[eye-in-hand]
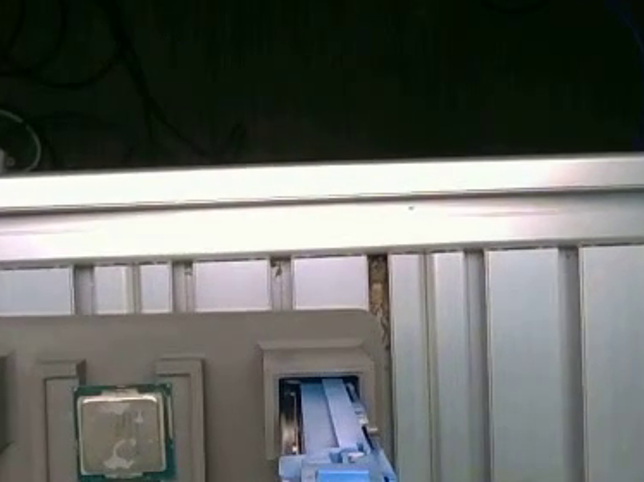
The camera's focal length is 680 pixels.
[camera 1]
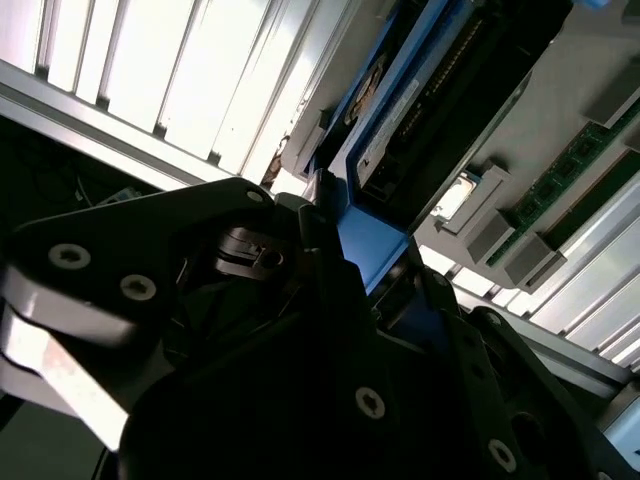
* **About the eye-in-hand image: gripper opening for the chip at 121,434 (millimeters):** 36
